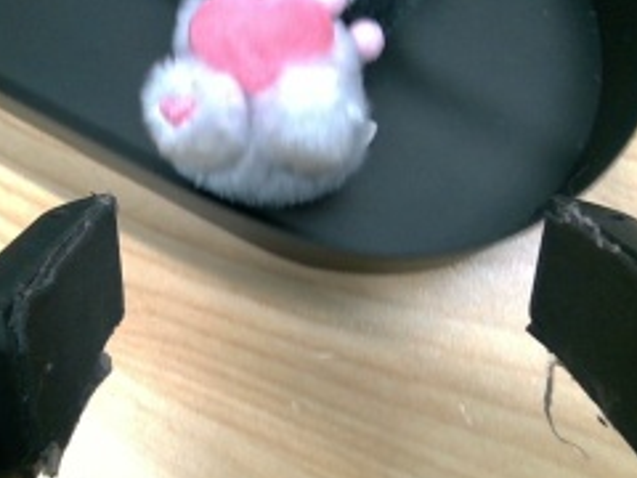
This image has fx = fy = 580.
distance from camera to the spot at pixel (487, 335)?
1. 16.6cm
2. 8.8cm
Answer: 1
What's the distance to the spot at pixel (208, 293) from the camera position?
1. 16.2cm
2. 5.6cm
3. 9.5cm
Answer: 1
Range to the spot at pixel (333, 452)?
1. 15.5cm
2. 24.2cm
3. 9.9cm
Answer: 1
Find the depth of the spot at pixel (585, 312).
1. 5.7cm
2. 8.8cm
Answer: 2
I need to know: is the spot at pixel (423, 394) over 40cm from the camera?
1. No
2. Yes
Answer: 1
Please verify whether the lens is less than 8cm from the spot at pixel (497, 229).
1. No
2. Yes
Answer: 1
